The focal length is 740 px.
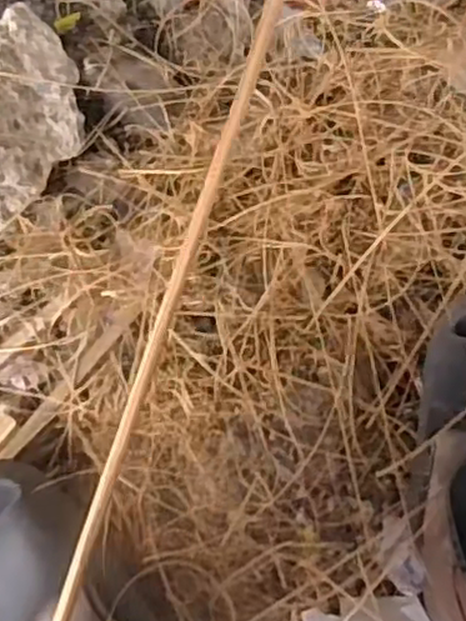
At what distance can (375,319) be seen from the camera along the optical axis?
0.814 meters

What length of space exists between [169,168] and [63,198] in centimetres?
12.9

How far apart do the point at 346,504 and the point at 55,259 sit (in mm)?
406

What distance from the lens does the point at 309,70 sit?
907mm

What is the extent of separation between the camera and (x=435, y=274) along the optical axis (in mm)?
808

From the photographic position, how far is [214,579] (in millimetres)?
773

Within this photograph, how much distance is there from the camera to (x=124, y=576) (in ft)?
2.503

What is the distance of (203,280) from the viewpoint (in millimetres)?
808

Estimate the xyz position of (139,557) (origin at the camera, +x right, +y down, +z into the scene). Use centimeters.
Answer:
(-8.9, 23.4, 77.4)

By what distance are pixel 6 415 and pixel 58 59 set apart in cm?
41.1

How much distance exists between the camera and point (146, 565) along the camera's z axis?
30.19 inches

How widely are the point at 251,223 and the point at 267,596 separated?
378mm

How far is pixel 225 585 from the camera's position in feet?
2.533

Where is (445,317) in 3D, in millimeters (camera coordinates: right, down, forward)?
(224, 6, 781)

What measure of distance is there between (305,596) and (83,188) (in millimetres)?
514

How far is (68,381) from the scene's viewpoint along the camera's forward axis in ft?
2.669

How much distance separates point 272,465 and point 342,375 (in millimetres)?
115

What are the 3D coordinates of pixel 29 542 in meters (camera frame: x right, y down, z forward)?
(-0.192, 0.214, 0.762)
